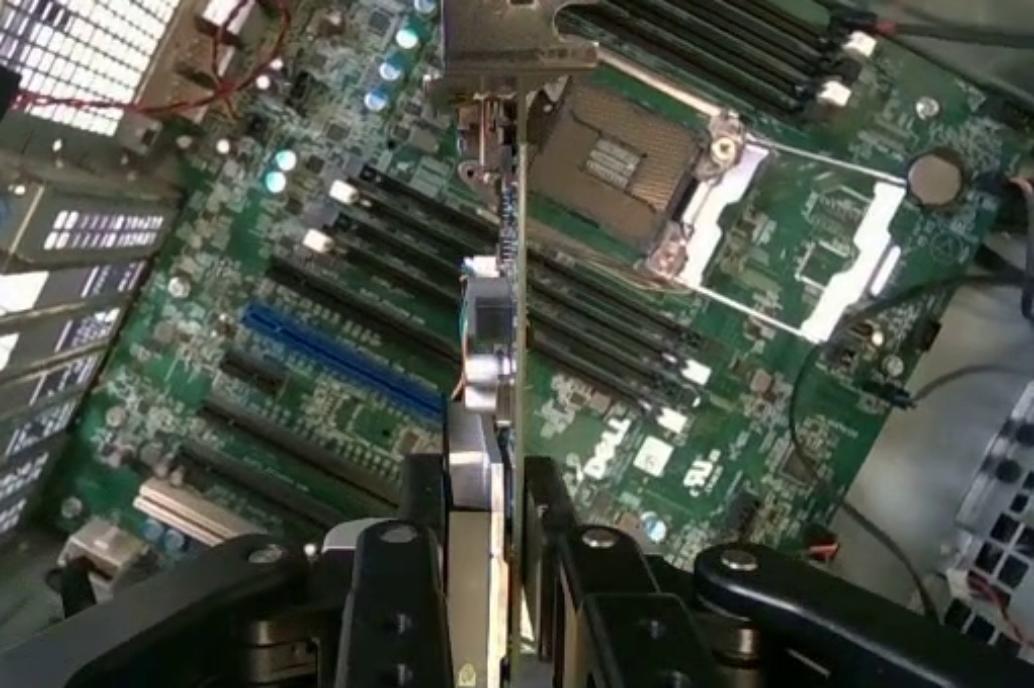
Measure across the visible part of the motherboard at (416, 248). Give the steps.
Real size ≈ 29.7 cm
Opposite edges: (174, 130), (858, 466)
Size in pixels = √((858 − 174)² + (466 − 130)²) = 762 px
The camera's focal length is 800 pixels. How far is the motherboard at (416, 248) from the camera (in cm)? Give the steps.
Depth = focal length × real size / size in pixels = 800 × 29.7 / 762 = 31.2 cm
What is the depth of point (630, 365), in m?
0.305
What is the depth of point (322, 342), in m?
0.308
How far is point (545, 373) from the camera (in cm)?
31.2
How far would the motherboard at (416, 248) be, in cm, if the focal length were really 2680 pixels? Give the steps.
Depth = focal length × real size / size in pixels = 2680 × 29.7 / 762 = 104.5 cm
